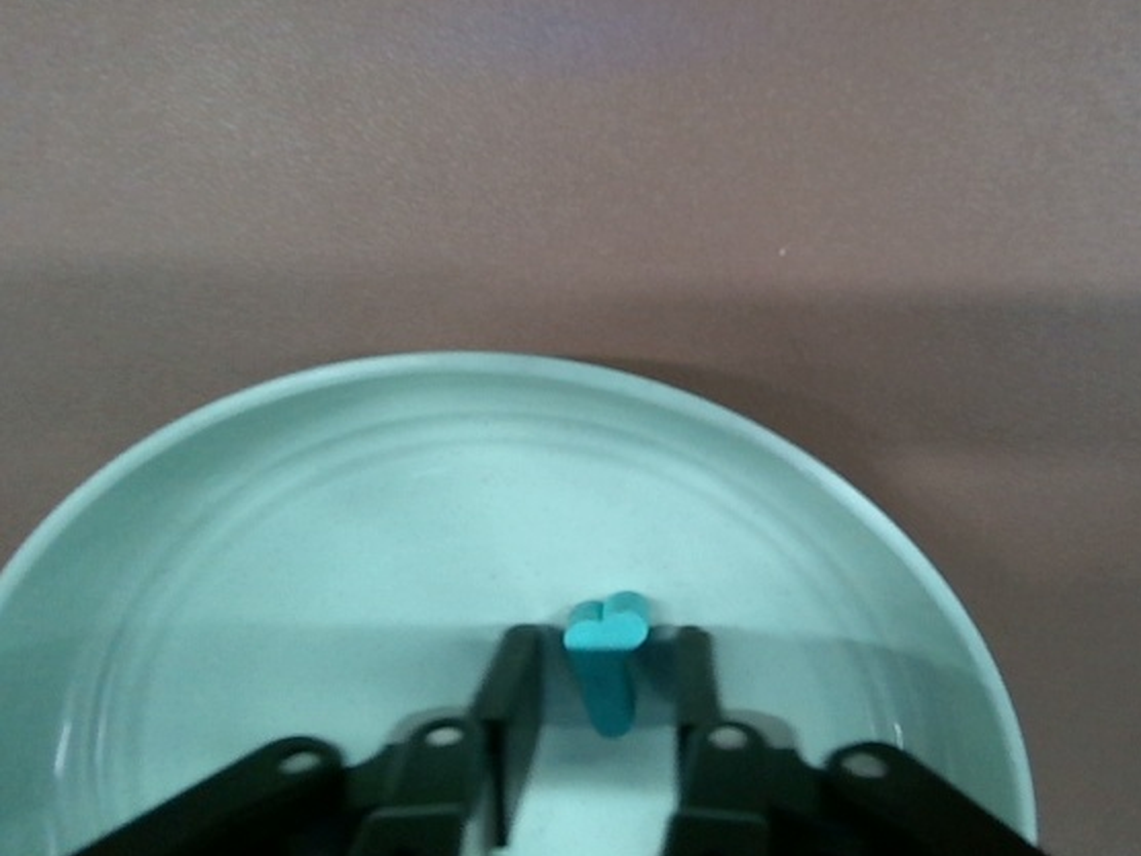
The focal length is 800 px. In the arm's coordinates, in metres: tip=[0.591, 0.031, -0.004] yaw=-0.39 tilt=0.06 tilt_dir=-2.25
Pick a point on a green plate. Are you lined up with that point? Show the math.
Green plate: at (247, 512)
Spot straight below the gripper: (609, 680)
Error right in the image ≈ -0.066 m
Error up in the image ≈ 0.041 m
Image right, in the arm's axes = (cos(yaw), sin(yaw)) = (cos(-0.39), sin(-0.39)) = (0.925, -0.380)
Image up, in the arm's axes = (-sin(yaw), cos(yaw)) = (0.380, 0.925)
Move = error right * image right + error up * image up = -0.066 * (0.925, -0.380) + 0.041 * (0.380, 0.925) = (-0.045, 0.063) m
New position = tip + move = (0.591, 0.031) + (-0.045, 0.063) = (0.546, 0.094) m
Length of the move = sqrt((-0.045)^2 + 0.063^2) = 0.077 m
Lined up (within 0.02 m)? 0.077 >= 0.02, so no
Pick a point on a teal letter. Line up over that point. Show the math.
Teal letter: at (610, 653)
Spot straight below the gripper: (609, 680)
Error right in the image ≈ 0.002 m
Error up in the image ≈ 0.015 m
Image right, in the arm's axes = (cos(yaw), sin(yaw)) = (cos(-0.39), sin(-0.39)) = (0.925, -0.380)
Image up, in the arm's axes = (-sin(yaw), cos(yaw)) = (0.380, 0.925)
Move = error right * image right + error up * image up = 0.002 * (0.925, -0.380) + 0.015 * (0.380, 0.925) = (0.008, 0.013) m
New position = tip + move = (0.591, 0.031) + (0.008, 0.013) = (0.599, 0.044) m
Length of the move = sqrt(0.008^2 + 0.013^2) = 0.015 m
Lined up already (within 0.02 m)? 0.015 < 0.02, so yes
